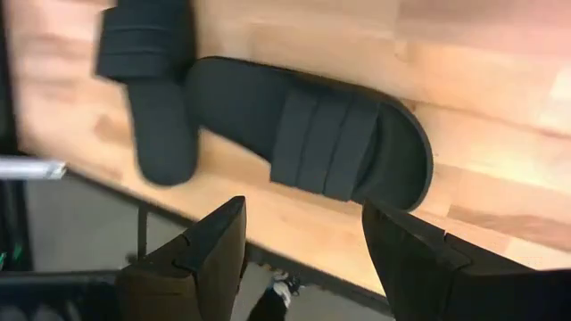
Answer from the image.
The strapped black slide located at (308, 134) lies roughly 4.6 inches from the fingertips.
